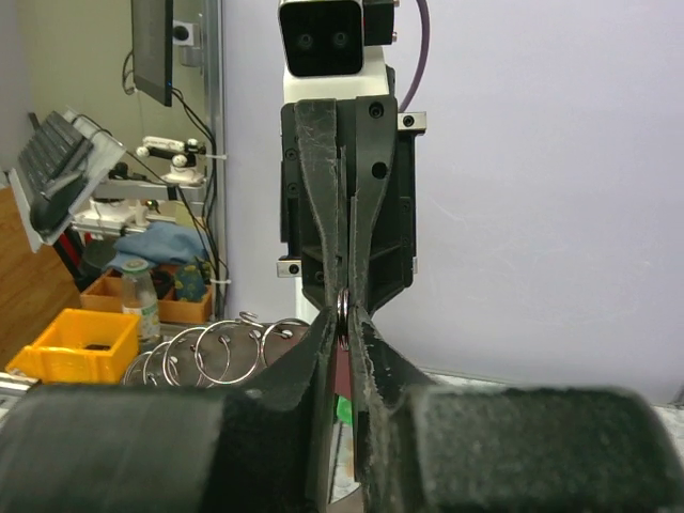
If I'm looking through this camera, how far away is the point at 578,91?
Close to 684 millimeters.
Give me the depth of the point at 485,44.
Depth: 673 millimeters.
Range to the point at 589,97?
The point at 589,97 sits about 686 millimeters away.
How far does the camera sit from the point at 108,356?
Maybe 687 millimeters.
Please report the distance between the lens and the point at 229,109.
About 746 millimeters from the camera.
How far apart, point to point, are the point at 291,106 and the point at 578,91?
It's about 651 millimeters.
